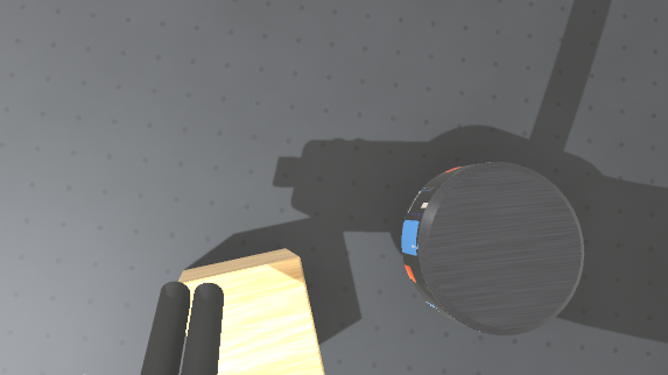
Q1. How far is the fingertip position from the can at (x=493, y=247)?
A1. around 17.9 cm

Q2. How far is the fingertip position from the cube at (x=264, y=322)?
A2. around 9.6 cm

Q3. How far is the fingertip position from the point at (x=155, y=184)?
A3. around 15.0 cm

